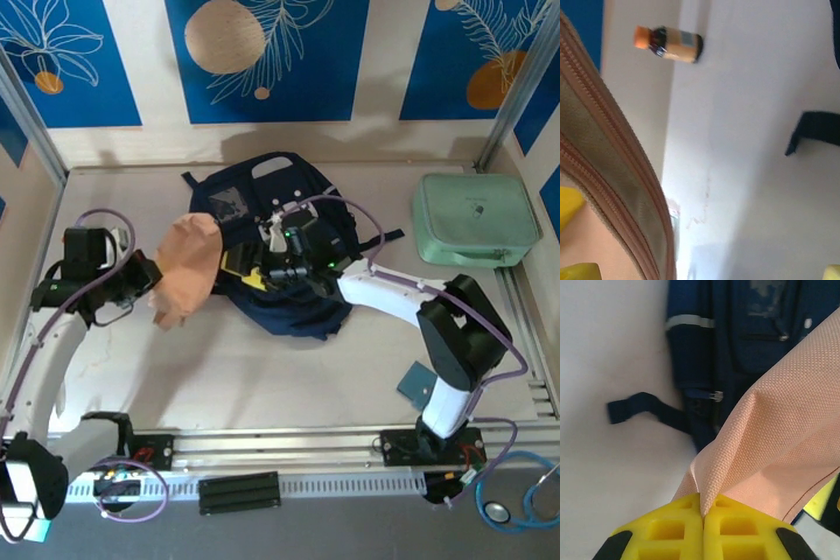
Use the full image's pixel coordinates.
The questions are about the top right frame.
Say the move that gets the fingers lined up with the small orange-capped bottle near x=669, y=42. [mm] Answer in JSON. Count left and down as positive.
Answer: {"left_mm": 62, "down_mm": -60}
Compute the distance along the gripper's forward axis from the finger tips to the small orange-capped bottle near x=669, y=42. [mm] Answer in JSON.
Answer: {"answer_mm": 393}
